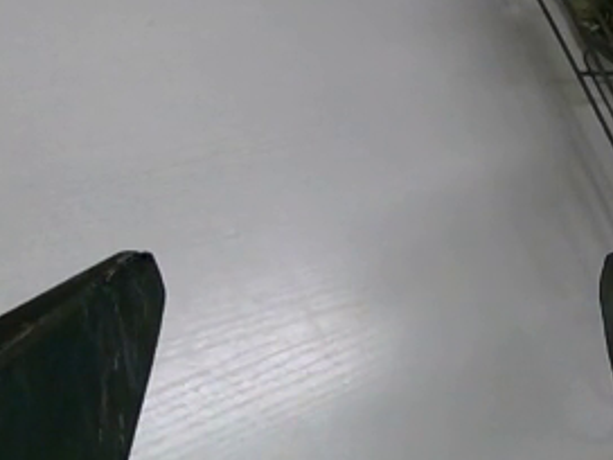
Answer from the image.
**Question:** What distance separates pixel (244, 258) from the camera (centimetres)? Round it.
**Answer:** approx. 46 centimetres

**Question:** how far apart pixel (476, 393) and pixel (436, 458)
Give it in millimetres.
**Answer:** approx. 44 millimetres

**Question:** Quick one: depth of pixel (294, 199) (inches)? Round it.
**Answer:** approx. 19 inches

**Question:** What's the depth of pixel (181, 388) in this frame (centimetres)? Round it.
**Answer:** approx. 42 centimetres

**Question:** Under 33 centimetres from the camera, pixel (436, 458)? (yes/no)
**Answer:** no

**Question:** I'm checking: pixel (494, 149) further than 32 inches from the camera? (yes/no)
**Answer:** no

